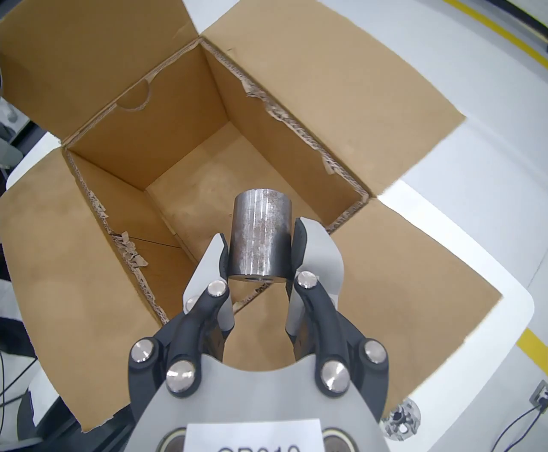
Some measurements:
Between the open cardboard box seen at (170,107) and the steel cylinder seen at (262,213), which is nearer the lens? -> the steel cylinder
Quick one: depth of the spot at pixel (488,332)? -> 0.293 m
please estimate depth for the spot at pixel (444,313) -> 0.149 m
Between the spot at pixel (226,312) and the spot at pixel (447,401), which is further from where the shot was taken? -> the spot at pixel (447,401)
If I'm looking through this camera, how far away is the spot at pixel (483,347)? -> 0.290 m
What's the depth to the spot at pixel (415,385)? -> 0.138 m
